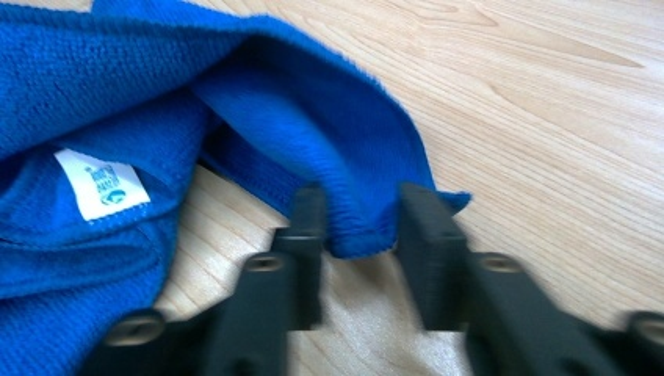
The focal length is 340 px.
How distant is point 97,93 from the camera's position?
86mm

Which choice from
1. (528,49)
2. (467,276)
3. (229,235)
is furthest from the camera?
(528,49)

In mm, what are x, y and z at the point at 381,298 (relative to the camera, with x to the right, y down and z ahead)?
(17, 38, 117)

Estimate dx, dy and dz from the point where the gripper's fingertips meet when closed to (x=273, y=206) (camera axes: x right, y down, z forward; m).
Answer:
(-0.031, 0.000, 0.017)

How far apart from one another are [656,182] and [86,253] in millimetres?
204

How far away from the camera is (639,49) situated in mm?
174

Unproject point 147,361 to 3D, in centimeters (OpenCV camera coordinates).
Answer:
(-2.8, 2.7, 5.2)

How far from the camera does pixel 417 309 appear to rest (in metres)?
0.08

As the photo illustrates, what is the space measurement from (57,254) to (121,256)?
0.056 feet

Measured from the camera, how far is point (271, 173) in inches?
5.10

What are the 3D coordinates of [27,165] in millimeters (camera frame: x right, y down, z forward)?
(-89, -7, 99)

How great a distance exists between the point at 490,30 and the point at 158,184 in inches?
7.43

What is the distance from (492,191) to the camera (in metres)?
0.14

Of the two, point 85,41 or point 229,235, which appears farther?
point 229,235

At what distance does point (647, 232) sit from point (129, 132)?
0.588 feet

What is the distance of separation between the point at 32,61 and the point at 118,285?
0.06 m

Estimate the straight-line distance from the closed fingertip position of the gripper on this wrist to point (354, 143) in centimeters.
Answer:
2.3

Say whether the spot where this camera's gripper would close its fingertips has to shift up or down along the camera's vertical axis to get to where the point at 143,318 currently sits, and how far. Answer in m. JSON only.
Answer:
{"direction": "down", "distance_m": 0.017}

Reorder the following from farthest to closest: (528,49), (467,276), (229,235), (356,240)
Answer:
(528,49), (229,235), (356,240), (467,276)

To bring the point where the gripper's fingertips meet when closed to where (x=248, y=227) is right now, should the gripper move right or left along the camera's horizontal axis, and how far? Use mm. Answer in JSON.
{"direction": "left", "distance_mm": 42}

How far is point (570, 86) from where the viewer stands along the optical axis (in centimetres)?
16.4

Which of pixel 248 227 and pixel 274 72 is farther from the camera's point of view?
pixel 248 227

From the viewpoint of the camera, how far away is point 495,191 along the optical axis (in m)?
0.14

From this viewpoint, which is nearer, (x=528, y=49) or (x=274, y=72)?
(x=274, y=72)

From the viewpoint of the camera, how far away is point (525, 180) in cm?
13.8

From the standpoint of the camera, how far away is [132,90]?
0.290 ft

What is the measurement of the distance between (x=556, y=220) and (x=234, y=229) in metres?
0.12
